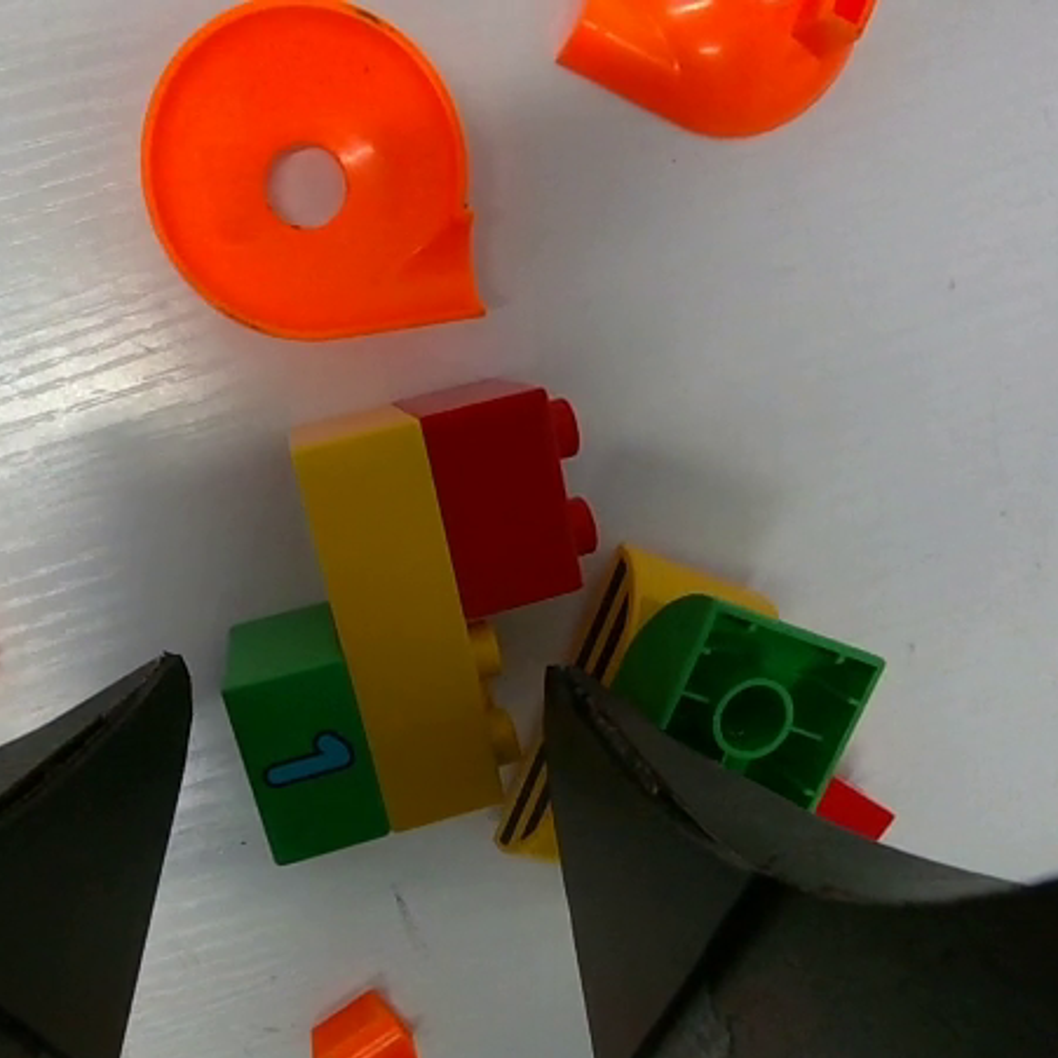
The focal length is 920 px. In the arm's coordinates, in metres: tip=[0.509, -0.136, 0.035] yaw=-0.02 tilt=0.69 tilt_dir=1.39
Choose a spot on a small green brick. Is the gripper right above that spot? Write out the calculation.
Small green brick: at (287, 690)
Going straight down, the gripper lands at: (363, 677)
Error right in the image ≈ -0.013 m
Error up in the image ≈ 0.001 m
Image right, in the arm's axes = (cos(yaw), sin(yaw)) = (cos(-0.02), sin(-0.02)) = (1.000, -0.020)
Image up, in the arm's axes = (-sin(yaw), cos(yaw)) = (0.020, 1.000)
Move = error right · image right + error up · image up = -0.013 · (1.000, -0.020) + 0.001 · (0.020, 1.000) = (-0.013, 0.001) m
Target = tip + move = (0.509, -0.136) + (-0.013, 0.001) = (0.496, -0.135) m
Distance to move = √((-0.013)² + 0.001²) = 0.013 m
Lined up (within 0.02 m)? 0.013 < 0.02, so yes
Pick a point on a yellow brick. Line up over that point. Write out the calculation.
Yellow brick: at (411, 650)
Going straight down, the gripper lands at: (363, 677)
Error right in the image ≈ 0.006 m
Error up in the image ≈ 0.007 m
Image right, in the arm's axes = (cos(yaw), sin(yaw)) = (cos(-0.02), sin(-0.02)) = (1.000, -0.020)
Image up, in the arm's axes = (-sin(yaw), cos(yaw)) = (0.020, 1.000)
Move = error right · image right + error up · image up = 0.006 · (1.000, -0.020) + 0.007 · (0.020, 1.000) = (0.006, 0.007) m
Target = tip + move = (0.509, -0.136) + (0.006, 0.007) = (0.515, -0.129) m
Distance to move = √(0.006² + 0.007²) = 0.009 m
Lined up before the move (within 0.02 m)? 0.009 < 0.02, so yes
